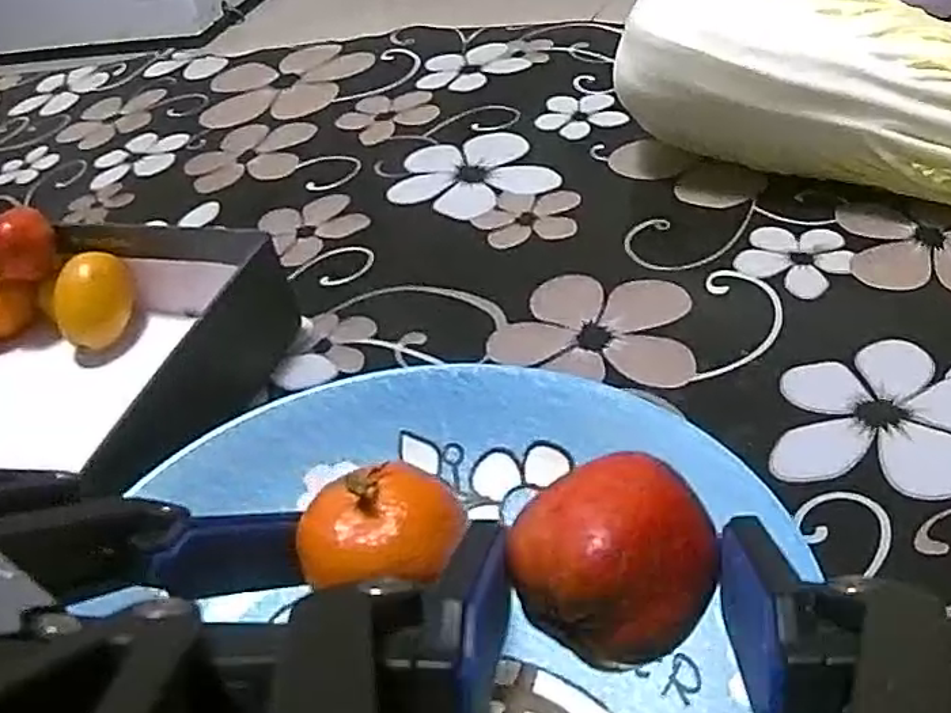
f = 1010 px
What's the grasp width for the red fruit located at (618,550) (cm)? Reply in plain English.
To fit around the red fruit located at (618,550), the fingers should spread 2.9 centimetres.
